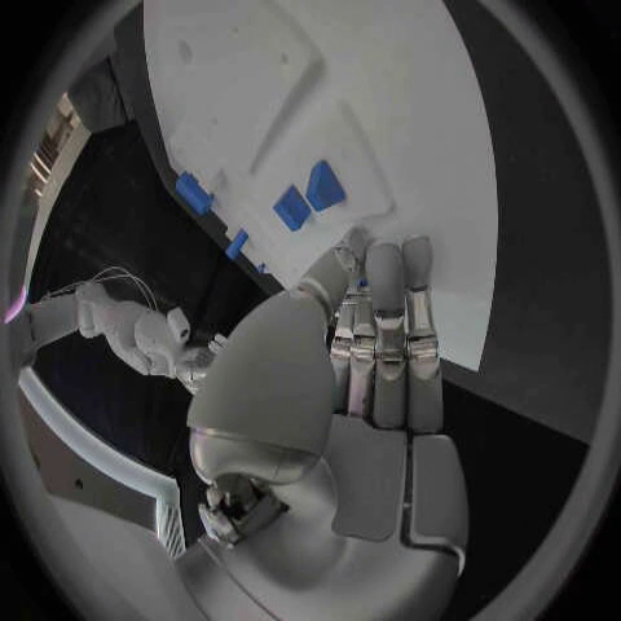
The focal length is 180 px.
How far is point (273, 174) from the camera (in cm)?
11.9
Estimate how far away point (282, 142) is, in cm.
9.1
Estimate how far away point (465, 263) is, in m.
0.079
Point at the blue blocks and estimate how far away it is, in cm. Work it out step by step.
Pixel: (327, 188)
Edges: (312, 169), (332, 206)
Size in pixels = √((332 - 312)² + (206 - 169)²) = 42 px
Real size ≈ 2.0 cm
Depth = focal length · real size / size in pixels = 180 · 2.0 / 42 = 8.6 cm
